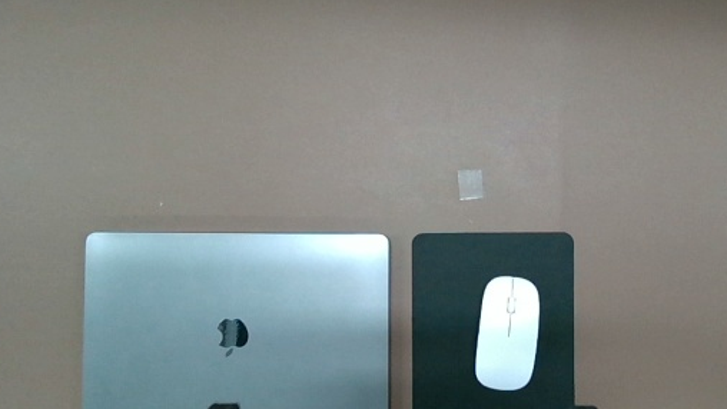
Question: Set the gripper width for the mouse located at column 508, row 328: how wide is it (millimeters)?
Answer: Approximately 60 millimeters.

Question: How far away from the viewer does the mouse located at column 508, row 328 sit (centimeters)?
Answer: The depth is 56 centimeters.

